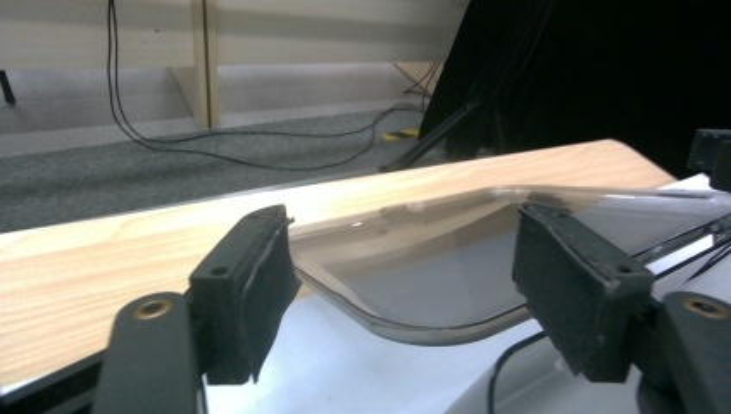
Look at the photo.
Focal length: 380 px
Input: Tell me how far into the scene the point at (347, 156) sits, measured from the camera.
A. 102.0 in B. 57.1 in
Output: B
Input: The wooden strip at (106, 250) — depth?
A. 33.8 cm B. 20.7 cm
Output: B
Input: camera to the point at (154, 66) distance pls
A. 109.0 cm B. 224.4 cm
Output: A
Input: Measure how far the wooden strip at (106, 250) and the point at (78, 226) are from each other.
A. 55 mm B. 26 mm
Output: B
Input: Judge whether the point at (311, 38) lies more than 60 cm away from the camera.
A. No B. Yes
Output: B
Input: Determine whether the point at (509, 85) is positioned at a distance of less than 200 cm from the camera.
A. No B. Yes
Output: B
